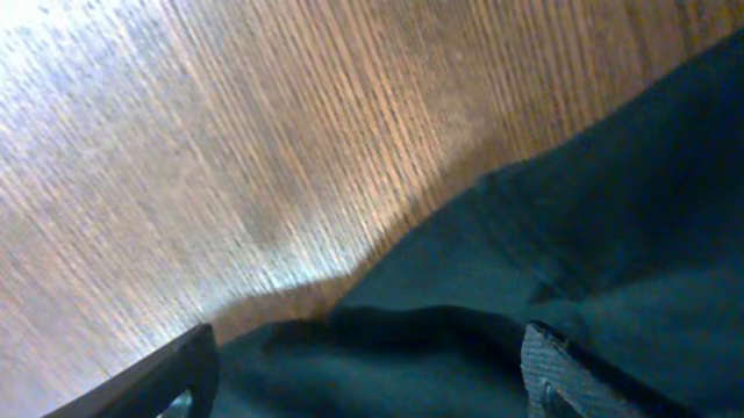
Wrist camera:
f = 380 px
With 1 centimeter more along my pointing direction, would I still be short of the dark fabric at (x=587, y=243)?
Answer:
yes
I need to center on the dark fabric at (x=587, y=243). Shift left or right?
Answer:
right
